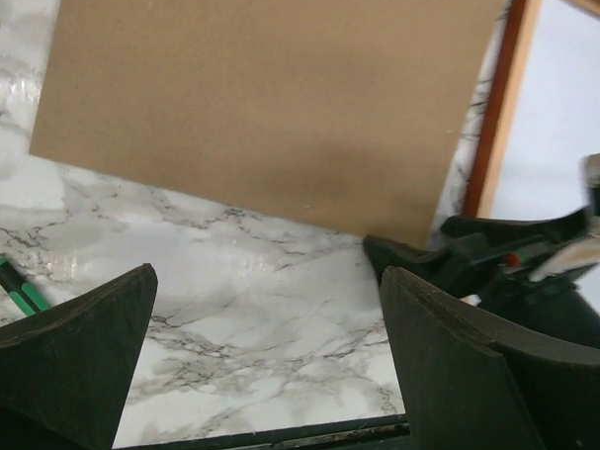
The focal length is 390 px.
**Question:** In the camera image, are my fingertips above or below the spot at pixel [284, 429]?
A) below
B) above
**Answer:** B

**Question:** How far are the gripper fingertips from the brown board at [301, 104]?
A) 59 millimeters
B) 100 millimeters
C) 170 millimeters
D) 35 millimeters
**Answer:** C

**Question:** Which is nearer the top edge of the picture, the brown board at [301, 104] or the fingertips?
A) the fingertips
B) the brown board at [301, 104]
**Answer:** B

